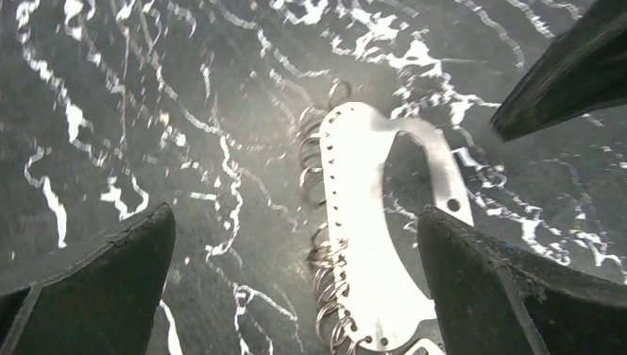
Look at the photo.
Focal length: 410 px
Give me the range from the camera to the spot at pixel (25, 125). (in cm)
around 29 centimeters
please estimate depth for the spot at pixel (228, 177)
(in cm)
around 26 centimeters
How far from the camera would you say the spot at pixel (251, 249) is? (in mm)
around 247 millimeters
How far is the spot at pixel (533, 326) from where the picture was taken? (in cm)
around 8 centimeters
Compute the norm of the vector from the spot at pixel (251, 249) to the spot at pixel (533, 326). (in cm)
around 19 centimeters
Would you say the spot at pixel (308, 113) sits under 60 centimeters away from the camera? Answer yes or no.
yes
